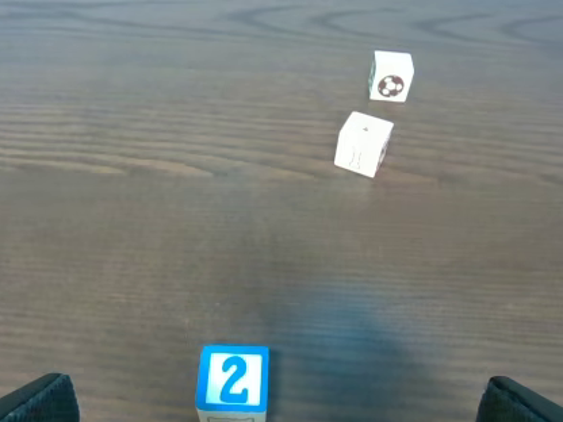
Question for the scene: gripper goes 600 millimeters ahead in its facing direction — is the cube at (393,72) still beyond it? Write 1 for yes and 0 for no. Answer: 0
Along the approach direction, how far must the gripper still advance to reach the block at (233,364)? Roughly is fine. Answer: 8 centimeters along the approach axis.
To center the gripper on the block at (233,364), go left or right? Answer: left
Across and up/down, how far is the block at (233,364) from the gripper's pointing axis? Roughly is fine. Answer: Move the gripper 2 centimeters to the left and 6 centimeters down.
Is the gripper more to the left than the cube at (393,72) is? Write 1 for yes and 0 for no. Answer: 1
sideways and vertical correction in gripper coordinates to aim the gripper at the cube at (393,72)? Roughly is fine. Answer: To line the gripper up with the cube at (393,72) in its own frame, it should move 10 centimeters to the right and 4 centimeters up.
